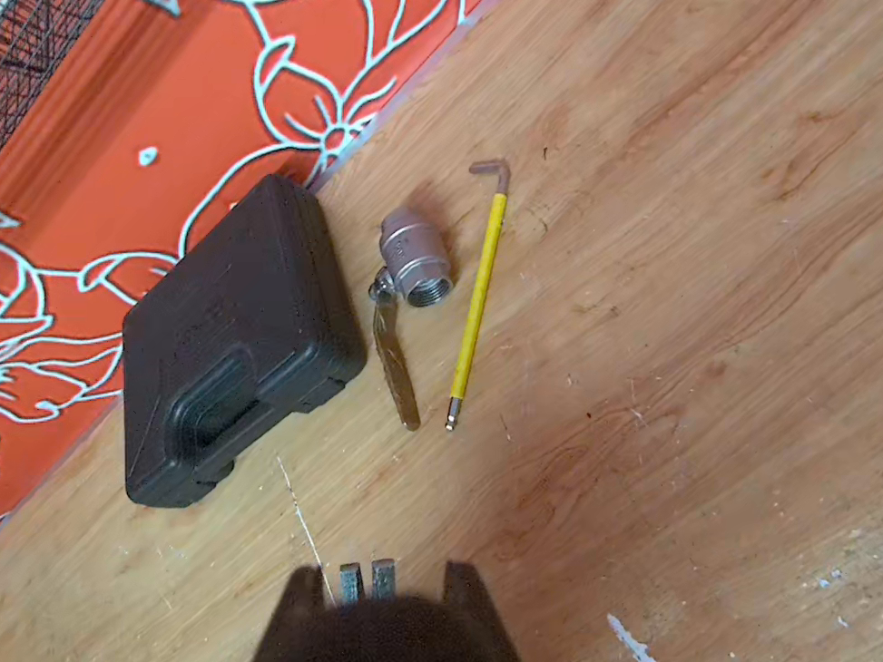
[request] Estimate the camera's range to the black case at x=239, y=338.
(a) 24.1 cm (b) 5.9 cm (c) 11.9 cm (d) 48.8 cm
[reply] (d)
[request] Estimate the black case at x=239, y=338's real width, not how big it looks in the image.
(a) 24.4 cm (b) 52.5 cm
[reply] (a)
